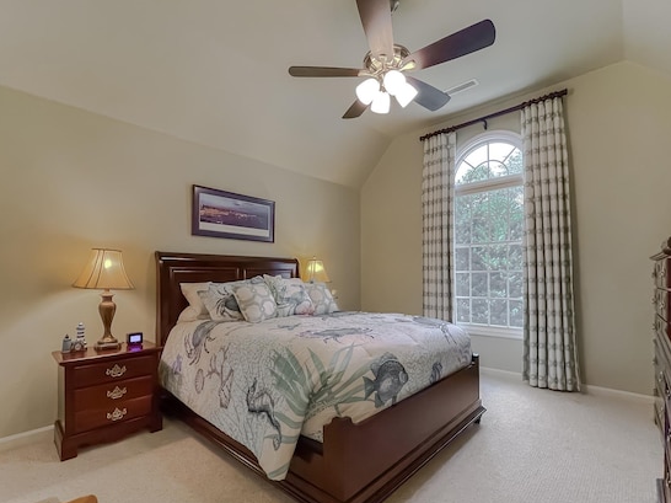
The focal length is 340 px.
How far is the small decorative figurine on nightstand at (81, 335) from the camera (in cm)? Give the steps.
Opposite edges: (79, 322), (81, 349)
True size ≈ 20.0 cm
Size in pixels = sqrt((81 - 79)^2 + (349 - 322)^2) = 27 px
Distance = focal length * true size / size in pixels = 340 * 20.0 / 27 = 251.9 cm
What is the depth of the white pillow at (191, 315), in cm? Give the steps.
Opposite edges: (177, 320), (208, 315)
True size ≈ 28.6 cm
Size in pixels = sqrt((208 - 177)^2 + (320 - 315)^2) = 31 px
Distance = focal length * true size / size in pixels = 340 * 28.6 / 31 = 313.7 cm
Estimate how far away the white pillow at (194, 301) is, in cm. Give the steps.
Opposite edges: (196, 282), (196, 315)
True size ≈ 30.2 cm
Size in pixels = 315 - 282 = 33 px
Distance = focal length * true size / size in pixels = 340 * 30.2 / 33 = 311.2 cm
